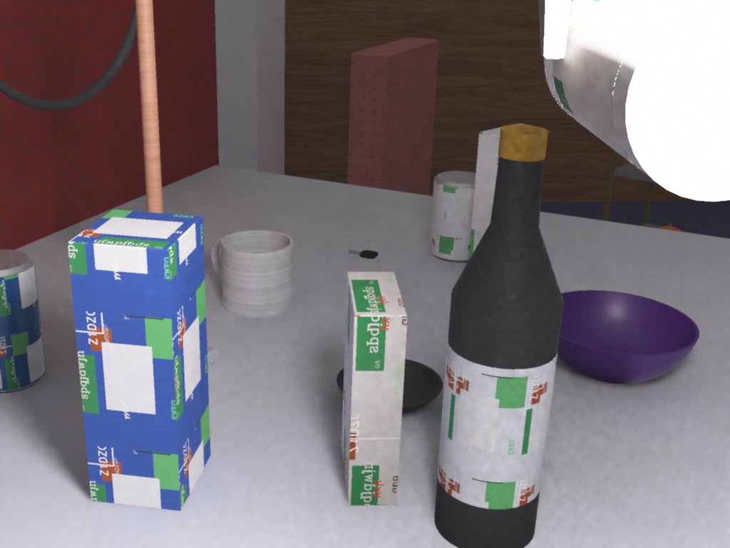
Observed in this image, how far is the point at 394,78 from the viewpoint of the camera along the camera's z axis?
295.3cm

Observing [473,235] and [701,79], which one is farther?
[473,235]

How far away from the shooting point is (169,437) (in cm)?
64.8

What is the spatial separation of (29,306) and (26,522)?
0.231m

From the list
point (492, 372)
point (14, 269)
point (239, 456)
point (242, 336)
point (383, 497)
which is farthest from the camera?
point (242, 336)

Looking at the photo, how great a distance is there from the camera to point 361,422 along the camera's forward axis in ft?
2.161

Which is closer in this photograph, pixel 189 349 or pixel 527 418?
pixel 527 418

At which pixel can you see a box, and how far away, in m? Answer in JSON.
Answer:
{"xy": [373, 387], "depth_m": 0.648}

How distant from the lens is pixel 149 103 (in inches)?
30.50

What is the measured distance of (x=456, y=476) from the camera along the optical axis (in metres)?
0.626

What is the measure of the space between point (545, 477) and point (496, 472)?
136 millimetres

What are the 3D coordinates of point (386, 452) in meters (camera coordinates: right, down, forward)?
(0.016, 0.135, 0.670)

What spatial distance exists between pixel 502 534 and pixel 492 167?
58.3 centimetres

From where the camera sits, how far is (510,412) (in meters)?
0.594

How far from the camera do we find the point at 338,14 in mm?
4210

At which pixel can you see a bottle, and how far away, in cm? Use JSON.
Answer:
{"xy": [653, 87], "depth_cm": 27.5}

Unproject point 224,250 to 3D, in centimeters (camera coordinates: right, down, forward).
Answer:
(-15.9, -2.6, 99.7)

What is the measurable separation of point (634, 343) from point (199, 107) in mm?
911

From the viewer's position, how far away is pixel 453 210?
1170 mm
